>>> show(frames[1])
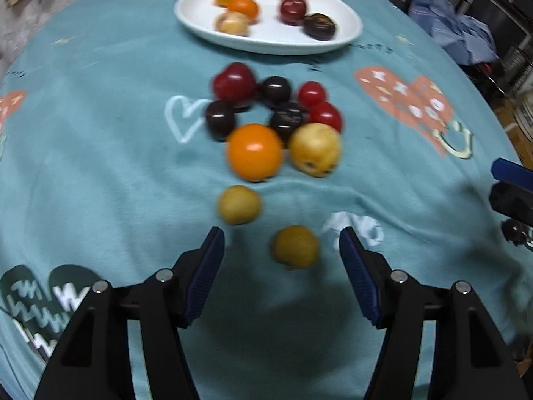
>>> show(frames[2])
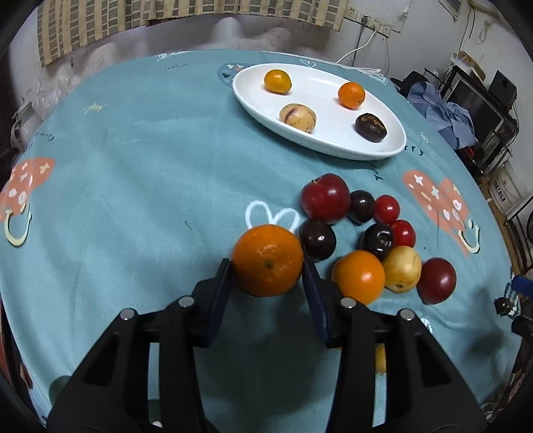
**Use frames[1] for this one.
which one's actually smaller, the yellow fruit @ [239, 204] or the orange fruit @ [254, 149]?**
yellow fruit

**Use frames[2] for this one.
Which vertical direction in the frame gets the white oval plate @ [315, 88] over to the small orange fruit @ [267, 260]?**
down

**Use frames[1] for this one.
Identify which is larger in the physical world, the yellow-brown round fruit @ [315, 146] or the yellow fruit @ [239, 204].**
yellow-brown round fruit

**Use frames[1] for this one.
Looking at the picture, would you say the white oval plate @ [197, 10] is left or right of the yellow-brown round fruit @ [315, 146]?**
left

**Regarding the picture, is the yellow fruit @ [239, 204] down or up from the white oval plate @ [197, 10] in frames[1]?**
down

